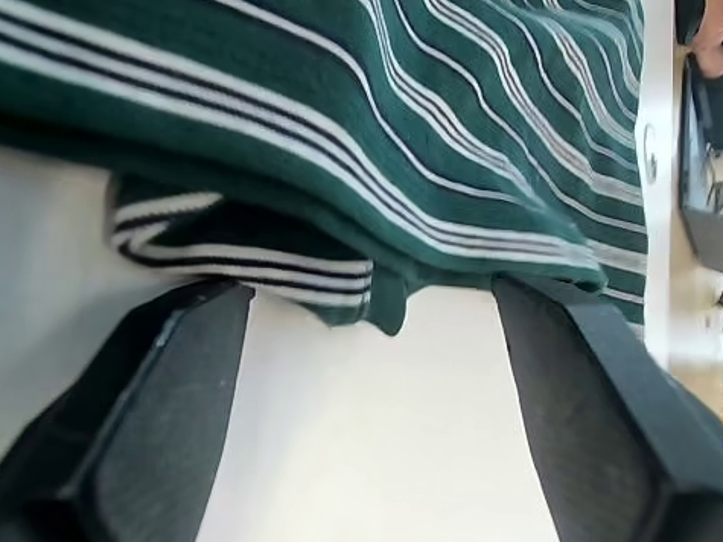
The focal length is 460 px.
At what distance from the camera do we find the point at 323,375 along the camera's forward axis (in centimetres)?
11.4

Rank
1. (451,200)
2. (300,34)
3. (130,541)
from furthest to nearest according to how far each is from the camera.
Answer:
(451,200)
(300,34)
(130,541)

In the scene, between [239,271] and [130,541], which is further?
[239,271]

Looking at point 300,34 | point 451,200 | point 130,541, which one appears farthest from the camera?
point 451,200

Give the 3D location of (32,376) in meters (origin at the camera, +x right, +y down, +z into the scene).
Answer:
(-0.053, 0.017, 0.075)

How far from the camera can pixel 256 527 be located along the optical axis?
0.101 metres

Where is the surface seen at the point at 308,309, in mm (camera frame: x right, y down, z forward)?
(-12, 9, 104)

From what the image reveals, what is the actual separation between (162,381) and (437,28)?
12.7 cm

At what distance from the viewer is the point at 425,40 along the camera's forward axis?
136 mm

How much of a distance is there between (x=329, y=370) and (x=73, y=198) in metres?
0.066

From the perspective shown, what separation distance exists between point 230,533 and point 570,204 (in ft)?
0.654

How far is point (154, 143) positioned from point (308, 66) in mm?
31

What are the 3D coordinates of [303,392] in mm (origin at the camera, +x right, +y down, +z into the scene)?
(-14, 29, 110)

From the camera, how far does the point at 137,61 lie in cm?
7.6

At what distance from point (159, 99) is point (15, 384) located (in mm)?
51

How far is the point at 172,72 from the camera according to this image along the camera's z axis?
78mm

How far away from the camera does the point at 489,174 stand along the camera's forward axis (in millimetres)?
156

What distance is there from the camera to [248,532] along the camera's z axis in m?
0.100

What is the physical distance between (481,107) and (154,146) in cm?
11.5

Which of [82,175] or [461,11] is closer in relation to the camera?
[82,175]

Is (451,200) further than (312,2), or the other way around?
(451,200)

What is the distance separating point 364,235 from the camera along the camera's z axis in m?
0.107

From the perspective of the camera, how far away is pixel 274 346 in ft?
0.351
